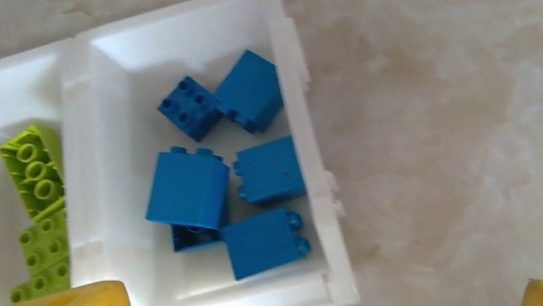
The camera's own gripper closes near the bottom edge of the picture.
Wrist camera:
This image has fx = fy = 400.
the lime green lego near (x=32, y=157) along-axis offset from the fingertips (meters) = 0.174
the blue brick near (x=264, y=242) separation from fingertips (meters) = 0.139
fingertip-to-lime green lego near (x=32, y=157) lateral offset (meters; positive means right) = -0.200
gripper tip distance to the blue lego near (x=268, y=169) (meters) = 0.150
